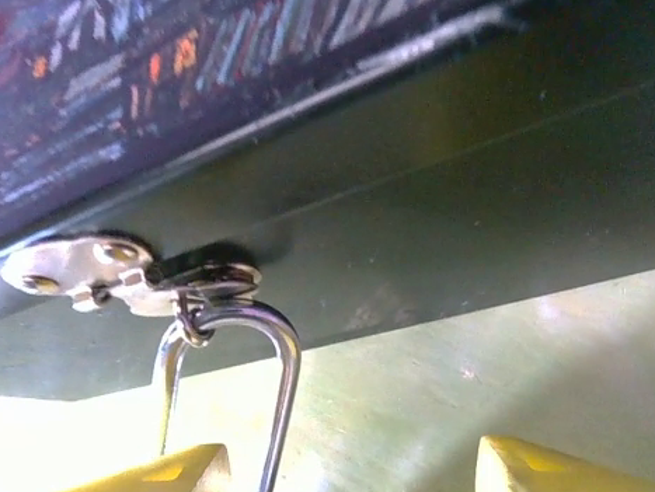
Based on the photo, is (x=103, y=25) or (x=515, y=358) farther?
(x=515, y=358)

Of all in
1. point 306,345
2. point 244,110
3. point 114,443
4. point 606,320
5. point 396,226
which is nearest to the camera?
point 244,110

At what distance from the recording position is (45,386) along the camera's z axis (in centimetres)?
15.6

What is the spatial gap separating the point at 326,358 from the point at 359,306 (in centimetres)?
3.4

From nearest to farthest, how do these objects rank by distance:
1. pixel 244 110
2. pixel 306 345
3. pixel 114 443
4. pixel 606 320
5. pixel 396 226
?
pixel 244 110 → pixel 396 226 → pixel 606 320 → pixel 306 345 → pixel 114 443

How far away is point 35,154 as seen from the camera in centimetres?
7.4

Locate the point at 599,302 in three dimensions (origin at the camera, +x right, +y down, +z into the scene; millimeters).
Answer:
(54, 11, 107)

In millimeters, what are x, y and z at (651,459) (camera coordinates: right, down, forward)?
(58, 38, 94)

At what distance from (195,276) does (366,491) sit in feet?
0.23

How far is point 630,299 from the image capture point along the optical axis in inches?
4.09

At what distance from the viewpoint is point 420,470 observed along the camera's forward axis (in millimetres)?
115

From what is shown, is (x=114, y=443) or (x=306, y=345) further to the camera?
(x=114, y=443)

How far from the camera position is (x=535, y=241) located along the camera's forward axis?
84 mm

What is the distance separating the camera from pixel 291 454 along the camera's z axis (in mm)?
133

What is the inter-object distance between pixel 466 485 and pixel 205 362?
7.3cm

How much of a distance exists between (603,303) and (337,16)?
0.276 feet

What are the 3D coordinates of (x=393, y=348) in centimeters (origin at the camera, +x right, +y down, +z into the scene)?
(1.5, 2.4, 12.7)

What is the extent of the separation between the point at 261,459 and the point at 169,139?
102mm

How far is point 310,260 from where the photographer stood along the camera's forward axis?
0.08 metres

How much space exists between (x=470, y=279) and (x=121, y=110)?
6.4 centimetres

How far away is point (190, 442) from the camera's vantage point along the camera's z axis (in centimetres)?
15.1

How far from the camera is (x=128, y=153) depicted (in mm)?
63

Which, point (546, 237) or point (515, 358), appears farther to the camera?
point (515, 358)
